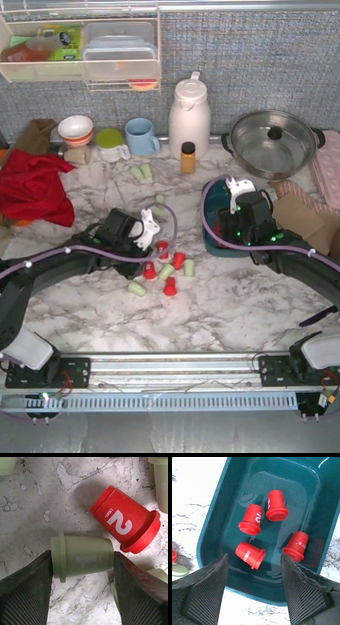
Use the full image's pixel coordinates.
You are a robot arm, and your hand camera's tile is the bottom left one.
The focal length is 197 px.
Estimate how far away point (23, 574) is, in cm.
9.6
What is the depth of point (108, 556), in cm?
13.8
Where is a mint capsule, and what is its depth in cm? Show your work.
Position in the image: (83, 556)
Edges: (51, 558), (113, 552)
Span in the image = sqrt((113 - 51)^2 + (558 - 552)^2) = 62 px
Actual span ≈ 4.4 cm
Depth = focal length * actual span / span in the image = 197 * 4.4 / 62 = 14.0 cm
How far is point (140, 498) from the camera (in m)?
0.149
